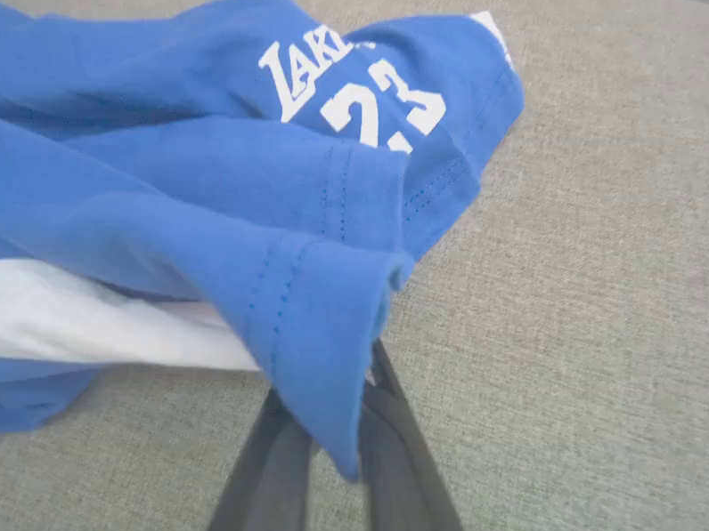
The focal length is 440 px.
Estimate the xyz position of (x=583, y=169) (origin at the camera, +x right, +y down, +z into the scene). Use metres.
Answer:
(0.091, -0.038, 0.185)

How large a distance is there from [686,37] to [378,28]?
0.18m

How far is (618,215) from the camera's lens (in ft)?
0.57

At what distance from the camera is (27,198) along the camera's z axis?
0.12 m

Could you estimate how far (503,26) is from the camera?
0.777 feet

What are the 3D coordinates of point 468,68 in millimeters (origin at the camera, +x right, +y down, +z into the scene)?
(41, -71, 165)

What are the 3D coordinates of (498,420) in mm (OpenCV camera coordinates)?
(44, 48, 138)

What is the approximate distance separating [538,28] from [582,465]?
21.0 cm

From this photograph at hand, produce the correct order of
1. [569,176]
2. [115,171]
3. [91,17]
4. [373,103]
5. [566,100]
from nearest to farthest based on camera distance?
[115,171], [373,103], [569,176], [566,100], [91,17]

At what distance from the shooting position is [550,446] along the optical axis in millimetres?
135

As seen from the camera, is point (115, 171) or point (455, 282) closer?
point (115, 171)

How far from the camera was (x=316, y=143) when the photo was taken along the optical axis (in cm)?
12.4

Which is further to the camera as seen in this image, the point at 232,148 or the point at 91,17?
the point at 91,17

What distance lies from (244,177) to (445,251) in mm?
80

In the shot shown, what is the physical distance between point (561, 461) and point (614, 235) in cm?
8.5

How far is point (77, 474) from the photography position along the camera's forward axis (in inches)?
5.11

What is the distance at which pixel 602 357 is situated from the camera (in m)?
0.15

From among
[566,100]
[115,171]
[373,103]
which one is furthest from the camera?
[566,100]

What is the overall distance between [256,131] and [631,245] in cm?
13.9

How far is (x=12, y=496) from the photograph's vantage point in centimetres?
12.7

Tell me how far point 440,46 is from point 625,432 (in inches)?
5.52

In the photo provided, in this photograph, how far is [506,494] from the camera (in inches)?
5.07

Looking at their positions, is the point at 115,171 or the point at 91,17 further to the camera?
the point at 91,17
